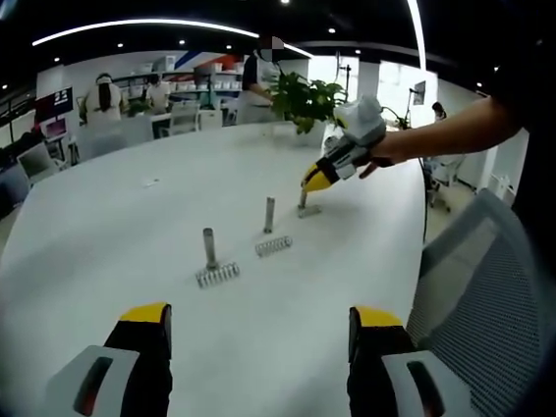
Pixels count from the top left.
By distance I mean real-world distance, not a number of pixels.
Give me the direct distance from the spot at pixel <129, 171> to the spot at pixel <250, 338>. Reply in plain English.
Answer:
Roughly 61.7 cm in a straight line.
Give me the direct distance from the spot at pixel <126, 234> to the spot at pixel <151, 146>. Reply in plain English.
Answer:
Roughly 70.5 cm in a straight line.
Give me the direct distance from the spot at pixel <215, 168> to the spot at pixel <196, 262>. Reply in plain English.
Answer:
Roughly 36.7 cm in a straight line.
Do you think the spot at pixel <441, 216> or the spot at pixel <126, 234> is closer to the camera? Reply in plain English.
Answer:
The spot at pixel <126, 234> sits closer.
